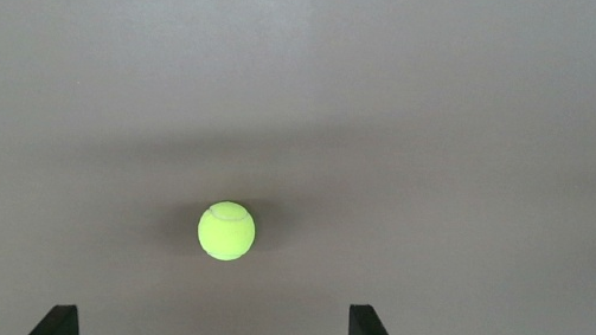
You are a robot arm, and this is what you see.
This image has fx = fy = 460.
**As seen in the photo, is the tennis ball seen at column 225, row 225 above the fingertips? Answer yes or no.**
Yes.

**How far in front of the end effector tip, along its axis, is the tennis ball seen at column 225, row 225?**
31 cm forward.

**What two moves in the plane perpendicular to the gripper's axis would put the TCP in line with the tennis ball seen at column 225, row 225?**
1 cm left / 5 cm down.

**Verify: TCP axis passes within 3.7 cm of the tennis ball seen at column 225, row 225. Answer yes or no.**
No

